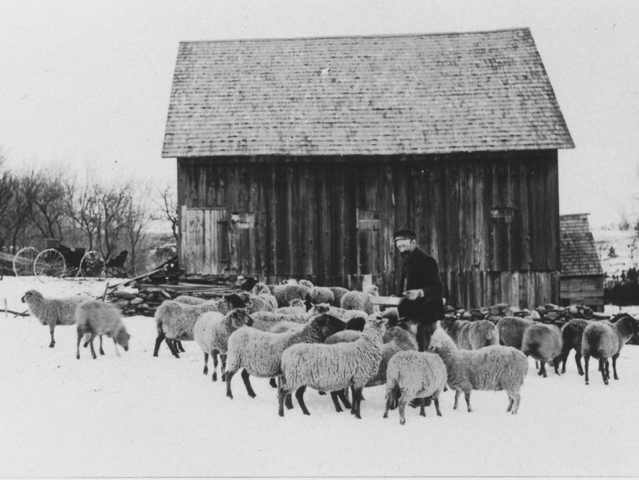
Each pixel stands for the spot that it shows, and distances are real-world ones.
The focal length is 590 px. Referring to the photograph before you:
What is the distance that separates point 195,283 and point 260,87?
6.24 m

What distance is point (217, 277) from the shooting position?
16.3 metres

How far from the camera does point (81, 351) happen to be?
10.6m

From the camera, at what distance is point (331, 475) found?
21.2ft

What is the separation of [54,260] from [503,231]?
11917mm

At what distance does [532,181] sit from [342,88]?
6193mm

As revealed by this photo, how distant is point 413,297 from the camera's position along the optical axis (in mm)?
7446

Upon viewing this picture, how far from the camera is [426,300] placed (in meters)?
7.67

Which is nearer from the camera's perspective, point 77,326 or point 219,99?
point 77,326

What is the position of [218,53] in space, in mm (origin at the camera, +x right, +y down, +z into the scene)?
(-3209, -5908, 18743)

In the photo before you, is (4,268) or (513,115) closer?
(4,268)

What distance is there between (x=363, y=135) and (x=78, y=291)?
8542mm

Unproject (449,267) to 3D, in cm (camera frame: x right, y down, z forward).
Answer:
(365, 76, 1654)

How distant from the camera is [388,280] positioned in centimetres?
1635

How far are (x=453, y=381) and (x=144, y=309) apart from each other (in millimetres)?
10100

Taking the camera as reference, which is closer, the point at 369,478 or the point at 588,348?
the point at 369,478

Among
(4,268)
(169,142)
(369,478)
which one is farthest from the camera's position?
(169,142)

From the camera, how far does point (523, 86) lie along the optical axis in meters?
17.6

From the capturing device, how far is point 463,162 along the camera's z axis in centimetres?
1665

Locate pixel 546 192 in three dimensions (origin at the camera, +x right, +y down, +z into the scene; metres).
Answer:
(6.38, -1.33, 16.56)

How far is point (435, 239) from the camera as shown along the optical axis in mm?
16601

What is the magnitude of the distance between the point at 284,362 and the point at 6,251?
31.8 feet

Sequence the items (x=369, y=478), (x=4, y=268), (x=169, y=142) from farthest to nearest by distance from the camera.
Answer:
(x=169, y=142) → (x=4, y=268) → (x=369, y=478)
